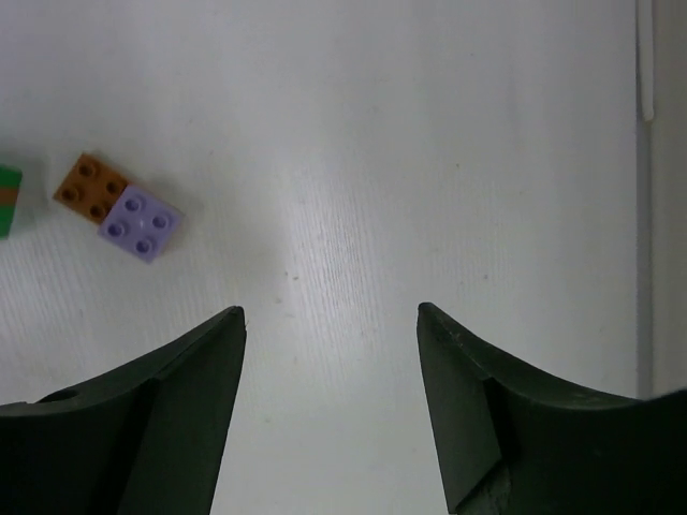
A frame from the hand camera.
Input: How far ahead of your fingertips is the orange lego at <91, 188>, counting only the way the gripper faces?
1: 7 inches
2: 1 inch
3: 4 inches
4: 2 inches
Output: 3
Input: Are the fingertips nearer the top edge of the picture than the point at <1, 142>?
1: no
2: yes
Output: 1
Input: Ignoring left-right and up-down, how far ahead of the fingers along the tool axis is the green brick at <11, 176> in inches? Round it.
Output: 4 inches
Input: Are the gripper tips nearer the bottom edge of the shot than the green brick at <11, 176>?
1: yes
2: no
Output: 1
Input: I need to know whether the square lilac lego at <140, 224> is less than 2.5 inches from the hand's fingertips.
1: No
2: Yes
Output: 1
